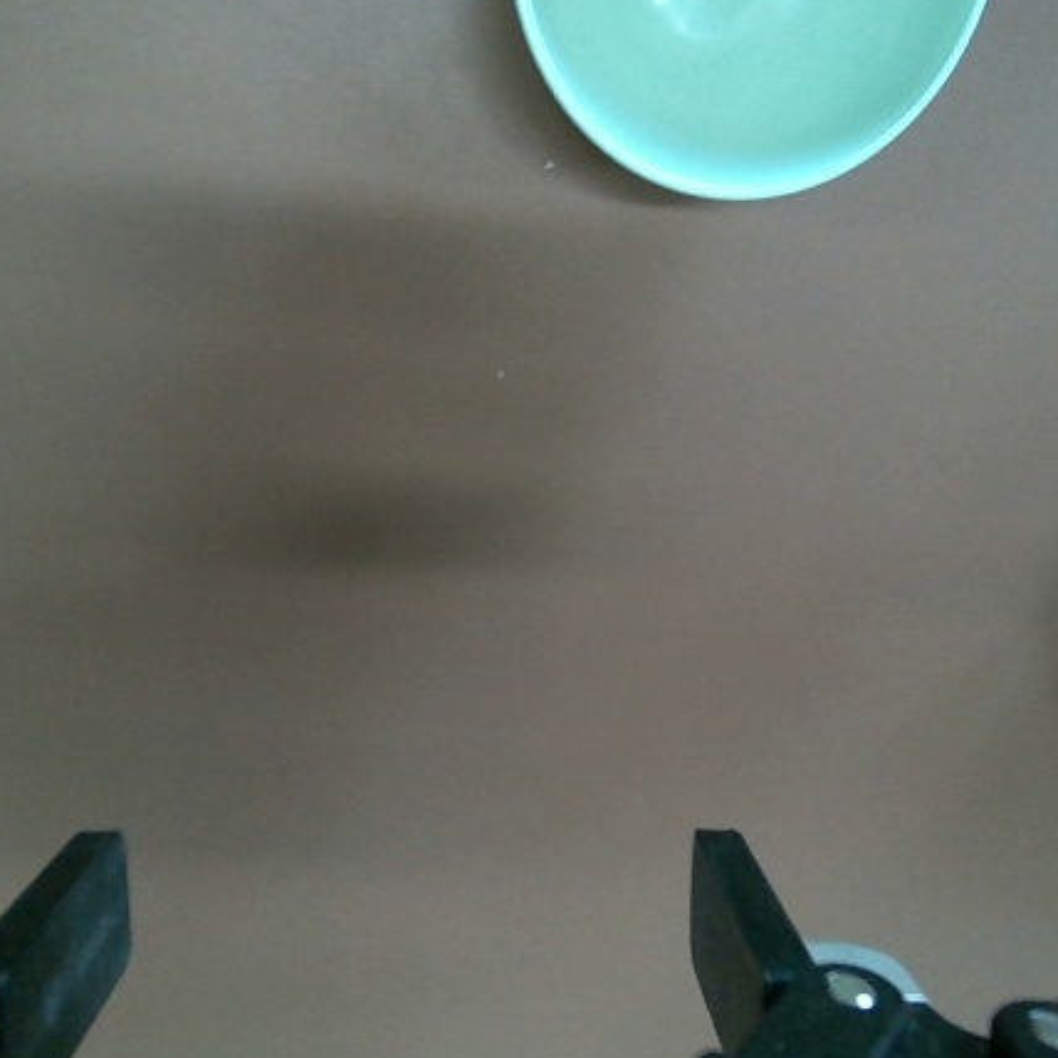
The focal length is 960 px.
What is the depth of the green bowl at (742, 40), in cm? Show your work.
Actual size ≈ 12.2 cm
Edge pixels: (530, 43), (967, 43)
Size in the image = 967 - 530 = 437 px
Depth = focal length * actual size / size in the image = 960 * 12.2 / 437 = 26.8 cm
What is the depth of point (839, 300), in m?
0.34
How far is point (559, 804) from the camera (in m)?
0.41
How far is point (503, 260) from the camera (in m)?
0.33
